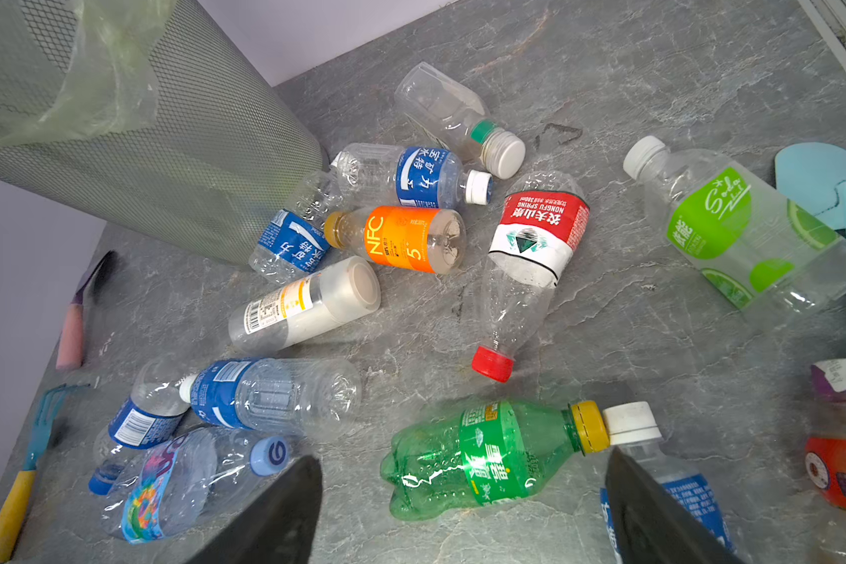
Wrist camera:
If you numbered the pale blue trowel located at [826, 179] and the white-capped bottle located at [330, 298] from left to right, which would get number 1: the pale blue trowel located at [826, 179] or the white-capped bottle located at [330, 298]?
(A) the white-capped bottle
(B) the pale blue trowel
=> (A) the white-capped bottle
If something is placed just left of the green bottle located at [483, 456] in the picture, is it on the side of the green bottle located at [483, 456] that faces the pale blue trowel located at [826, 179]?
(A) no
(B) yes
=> (A) no
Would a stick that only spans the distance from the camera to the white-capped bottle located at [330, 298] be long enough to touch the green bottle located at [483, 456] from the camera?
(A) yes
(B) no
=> (A) yes
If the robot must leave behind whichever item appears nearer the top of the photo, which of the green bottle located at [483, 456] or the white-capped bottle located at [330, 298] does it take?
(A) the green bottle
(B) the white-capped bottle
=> (A) the green bottle
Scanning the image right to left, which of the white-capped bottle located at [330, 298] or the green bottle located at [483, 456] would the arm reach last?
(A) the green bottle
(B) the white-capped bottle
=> (B) the white-capped bottle
